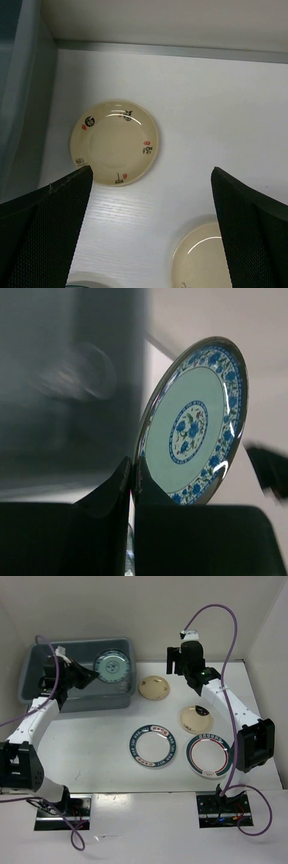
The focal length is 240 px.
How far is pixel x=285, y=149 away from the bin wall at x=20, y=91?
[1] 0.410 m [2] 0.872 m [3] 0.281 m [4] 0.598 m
1
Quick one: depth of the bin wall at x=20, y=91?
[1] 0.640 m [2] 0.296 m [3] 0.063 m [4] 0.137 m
2
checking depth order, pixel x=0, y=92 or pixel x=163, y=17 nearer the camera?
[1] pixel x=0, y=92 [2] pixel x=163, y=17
2
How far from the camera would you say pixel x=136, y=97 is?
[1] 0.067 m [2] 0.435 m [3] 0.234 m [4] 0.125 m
2
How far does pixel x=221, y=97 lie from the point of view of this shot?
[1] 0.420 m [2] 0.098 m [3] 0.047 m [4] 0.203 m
1
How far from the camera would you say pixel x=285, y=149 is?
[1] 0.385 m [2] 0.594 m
1
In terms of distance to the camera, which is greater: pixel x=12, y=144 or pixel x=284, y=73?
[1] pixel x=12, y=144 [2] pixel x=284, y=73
2
